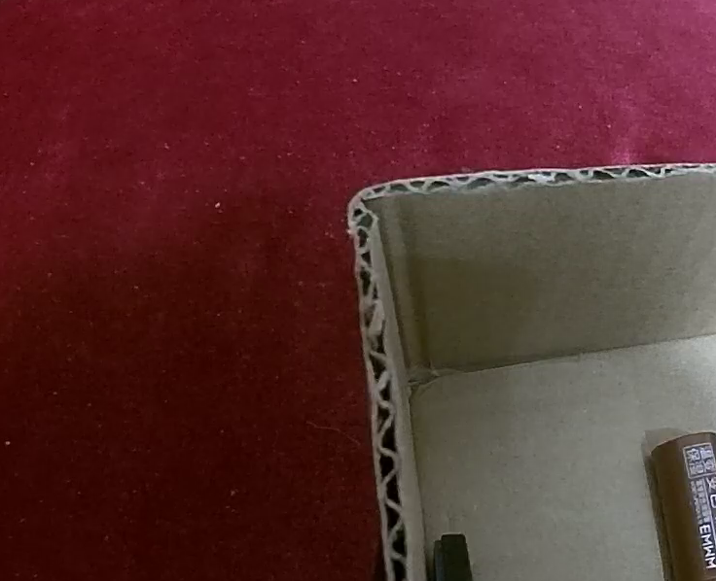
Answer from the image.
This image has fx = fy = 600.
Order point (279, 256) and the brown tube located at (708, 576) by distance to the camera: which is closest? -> the brown tube located at (708, 576)
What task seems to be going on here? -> Possibly picking or placing items in a box
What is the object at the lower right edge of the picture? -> It is a brown cylindrical tube with white printed writing on it.
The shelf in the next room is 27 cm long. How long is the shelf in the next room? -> 27 cm
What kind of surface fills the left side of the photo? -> It is a dark red, velvety cloth.
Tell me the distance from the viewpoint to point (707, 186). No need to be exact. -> 9cm
